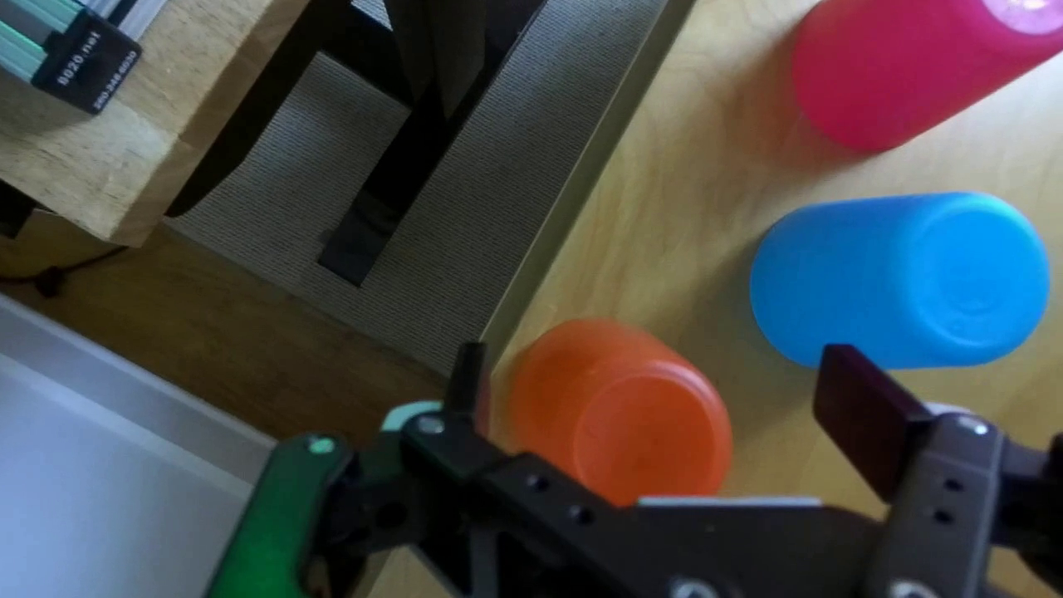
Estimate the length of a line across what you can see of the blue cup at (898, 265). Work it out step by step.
True size: about 5.9 cm
Opposite edges: (895, 196), (904, 369)
Apparent size = sqrt((904 - 895)^2 + (369 - 196)^2) = 173 px
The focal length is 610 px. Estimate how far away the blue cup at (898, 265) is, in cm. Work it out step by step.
Distance = focal length * true size / apparent size = 610 * 5.9 / 173 = 20.8 cm
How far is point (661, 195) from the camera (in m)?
0.270
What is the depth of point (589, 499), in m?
0.087
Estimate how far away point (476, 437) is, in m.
0.110
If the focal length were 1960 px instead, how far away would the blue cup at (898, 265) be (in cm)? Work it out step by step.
Distance = focal length * true size / apparent size = 1960 * 5.9 / 173 = 66.8 cm
